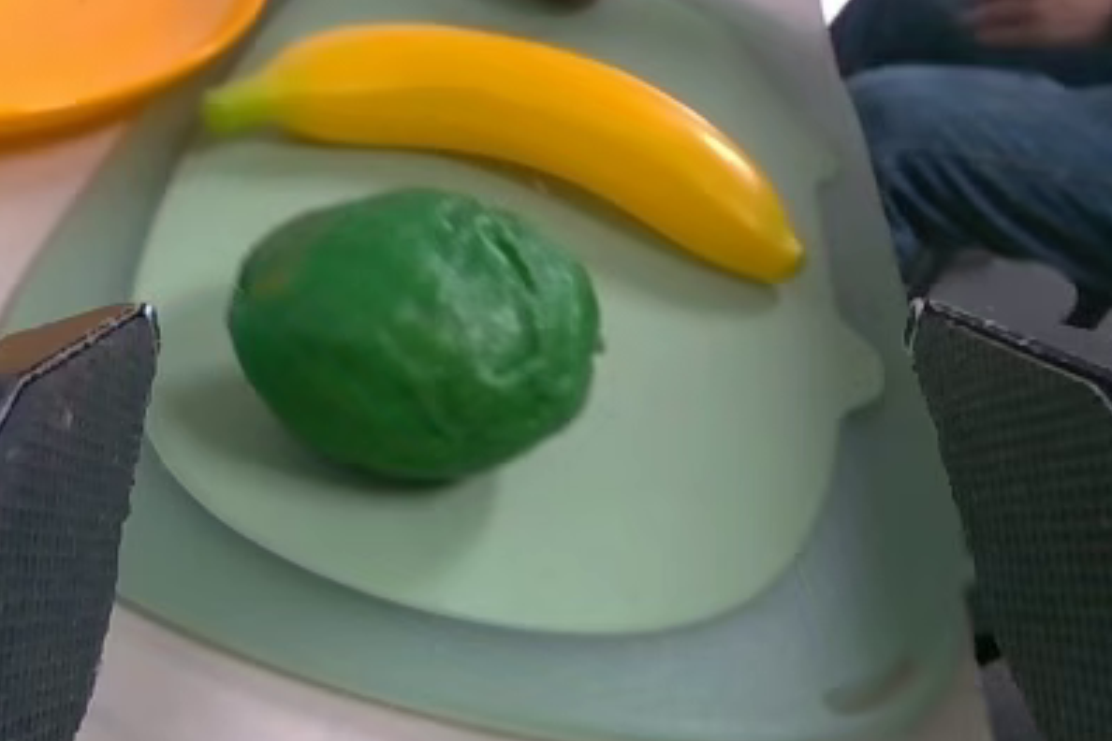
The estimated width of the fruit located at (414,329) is six centimetres.
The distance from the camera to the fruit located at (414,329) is nineteen centimetres.
